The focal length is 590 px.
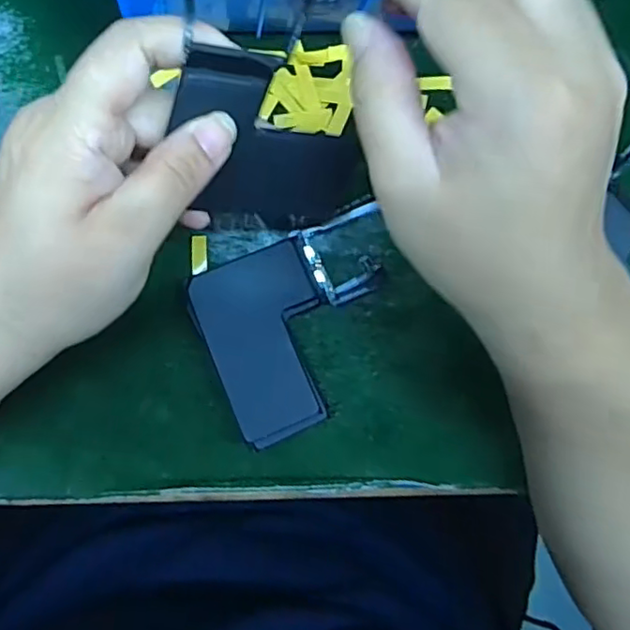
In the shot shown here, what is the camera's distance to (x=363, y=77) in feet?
0.584

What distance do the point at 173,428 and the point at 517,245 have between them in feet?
0.560

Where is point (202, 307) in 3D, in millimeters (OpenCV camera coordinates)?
(-52, -5, 263)

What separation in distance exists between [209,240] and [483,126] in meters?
0.155

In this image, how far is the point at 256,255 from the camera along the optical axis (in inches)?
10.72

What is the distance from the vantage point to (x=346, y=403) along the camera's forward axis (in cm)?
29.1

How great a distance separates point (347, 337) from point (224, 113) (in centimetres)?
13.9

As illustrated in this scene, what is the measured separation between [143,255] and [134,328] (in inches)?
4.18

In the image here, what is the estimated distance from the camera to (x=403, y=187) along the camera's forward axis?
175 millimetres

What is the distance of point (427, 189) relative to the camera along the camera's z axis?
0.172 meters

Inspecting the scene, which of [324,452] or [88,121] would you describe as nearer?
[88,121]

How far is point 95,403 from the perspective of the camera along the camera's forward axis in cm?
26.8

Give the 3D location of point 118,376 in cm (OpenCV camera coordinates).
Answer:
(-9.3, 2.7, 27.0)

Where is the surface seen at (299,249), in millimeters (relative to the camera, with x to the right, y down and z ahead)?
(-10, -32, 277)

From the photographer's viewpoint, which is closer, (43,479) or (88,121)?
(88,121)

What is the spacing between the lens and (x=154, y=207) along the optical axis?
168mm

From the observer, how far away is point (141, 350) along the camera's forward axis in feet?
0.889

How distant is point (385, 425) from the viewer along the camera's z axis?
0.294 meters

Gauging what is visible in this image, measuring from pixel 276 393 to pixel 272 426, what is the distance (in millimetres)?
14

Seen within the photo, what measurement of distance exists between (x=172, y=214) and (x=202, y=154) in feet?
0.073
